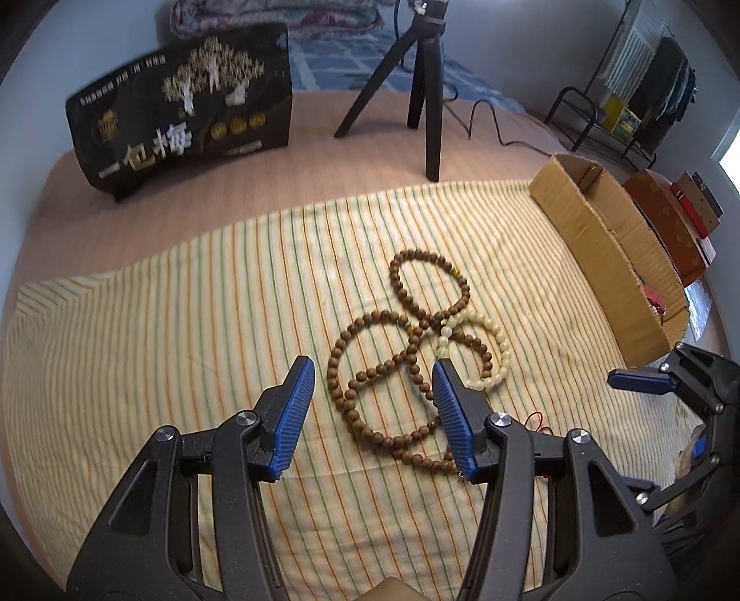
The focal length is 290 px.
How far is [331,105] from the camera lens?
348 millimetres

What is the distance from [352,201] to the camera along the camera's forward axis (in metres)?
0.24

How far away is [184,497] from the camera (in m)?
0.05

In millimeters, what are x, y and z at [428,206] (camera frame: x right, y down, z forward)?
(55, -79, 255)

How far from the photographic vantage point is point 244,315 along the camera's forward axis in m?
0.18

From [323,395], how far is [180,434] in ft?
0.34

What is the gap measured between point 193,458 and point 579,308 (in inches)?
12.26

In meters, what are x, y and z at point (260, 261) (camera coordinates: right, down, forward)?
(-0.081, -0.022, 0.199)

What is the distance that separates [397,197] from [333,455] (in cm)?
21.4

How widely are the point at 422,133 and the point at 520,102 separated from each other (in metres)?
1.96

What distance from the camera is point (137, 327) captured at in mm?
154

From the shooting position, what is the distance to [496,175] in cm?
31.9

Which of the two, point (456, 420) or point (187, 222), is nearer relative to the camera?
point (456, 420)

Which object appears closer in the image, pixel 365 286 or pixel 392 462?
pixel 392 462

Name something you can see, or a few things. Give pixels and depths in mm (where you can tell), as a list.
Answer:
- long brown bead necklace [415, 339]
- pale bead bracelet [502, 342]
- black printed bag [185, 116]: 185 mm
- tripod [429, 93]: 230 mm
- red case [671, 221]
- striped cloth [185, 323]: 164 mm

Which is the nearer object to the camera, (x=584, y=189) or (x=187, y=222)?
(x=187, y=222)

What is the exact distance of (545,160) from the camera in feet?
1.27

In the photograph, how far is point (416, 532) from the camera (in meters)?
0.12
